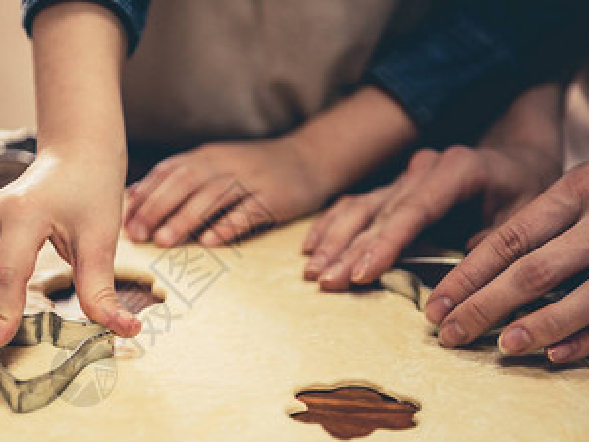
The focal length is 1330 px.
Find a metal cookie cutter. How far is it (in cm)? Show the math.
Position in the image: (65, 372)
Opposite edges: (2, 395), (97, 325)
Size in pixels = √((97 - 2)² + (395 - 325)²) = 118 px
Physical size ≈ 5.0 cm
Distance = focal length × physical size / size in pixels = 1330 × 5.0 / 118 = 56.4 cm
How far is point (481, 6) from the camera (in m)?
0.758
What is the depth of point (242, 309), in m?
0.625
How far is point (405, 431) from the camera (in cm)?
53.0
